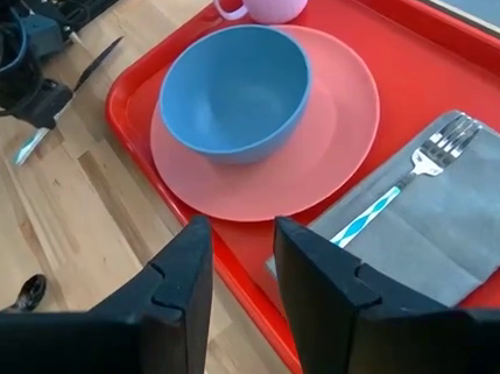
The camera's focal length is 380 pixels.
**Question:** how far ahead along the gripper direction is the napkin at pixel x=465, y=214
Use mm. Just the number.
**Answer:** 185

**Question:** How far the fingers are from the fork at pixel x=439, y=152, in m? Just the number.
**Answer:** 0.308

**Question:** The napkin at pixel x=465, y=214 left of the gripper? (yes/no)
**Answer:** no

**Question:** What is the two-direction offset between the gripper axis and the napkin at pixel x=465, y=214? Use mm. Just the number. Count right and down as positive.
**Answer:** [202, 93]

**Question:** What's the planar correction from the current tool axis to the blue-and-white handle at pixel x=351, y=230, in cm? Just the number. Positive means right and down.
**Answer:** [11.2, 11.3]

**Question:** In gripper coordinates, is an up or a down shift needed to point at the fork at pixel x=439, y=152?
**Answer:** down

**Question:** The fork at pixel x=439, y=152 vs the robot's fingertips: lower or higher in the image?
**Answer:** higher

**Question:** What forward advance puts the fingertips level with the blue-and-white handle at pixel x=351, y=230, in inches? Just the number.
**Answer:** 7.7

